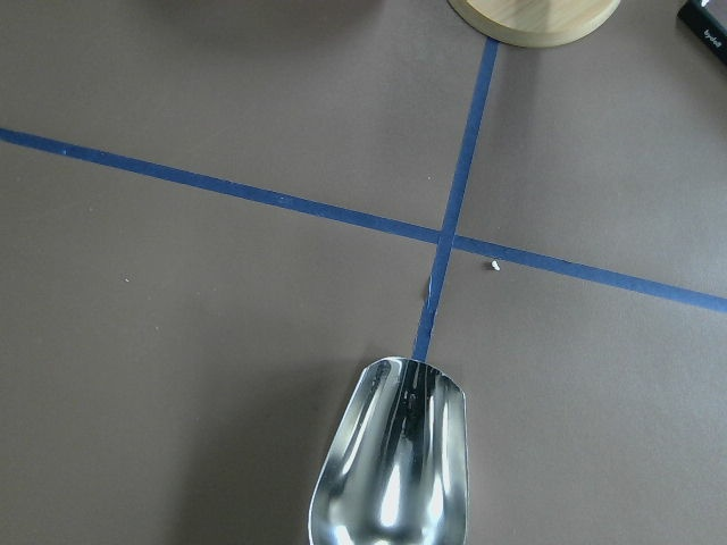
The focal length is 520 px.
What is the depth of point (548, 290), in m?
0.375
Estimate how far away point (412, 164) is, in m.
0.385
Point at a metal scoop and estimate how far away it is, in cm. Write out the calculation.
Pixel: (392, 481)
Opposite edges: (329, 451), (466, 451)
Size in the image = 466 - 329 = 137 px
Real size ≈ 9.0 cm
Depth = focal length * real size / size in the image = 520 * 9.0 / 137 = 34.2 cm
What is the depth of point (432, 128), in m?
0.389
